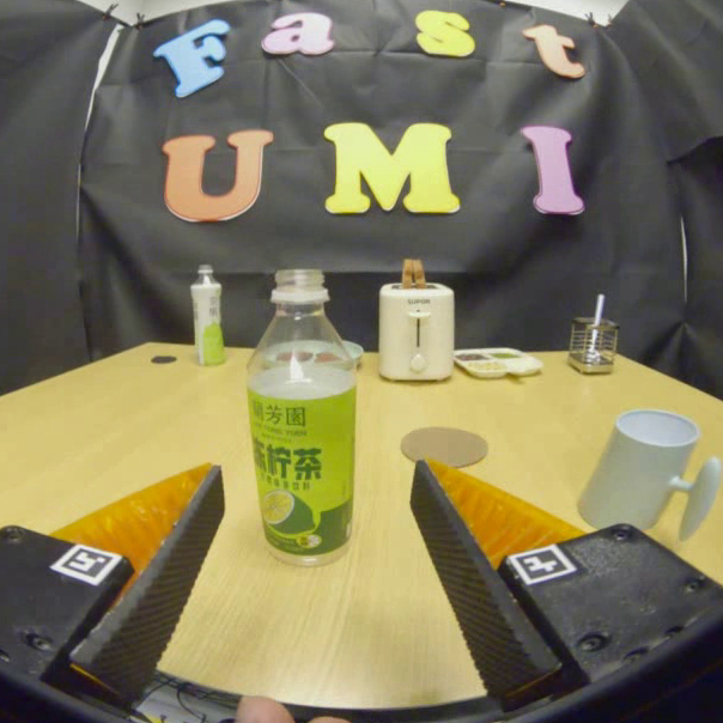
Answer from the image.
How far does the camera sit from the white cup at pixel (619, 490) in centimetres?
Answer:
17.4 centimetres
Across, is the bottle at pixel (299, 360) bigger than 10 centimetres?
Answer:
nope
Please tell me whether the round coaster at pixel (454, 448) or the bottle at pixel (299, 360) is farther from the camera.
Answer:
the round coaster
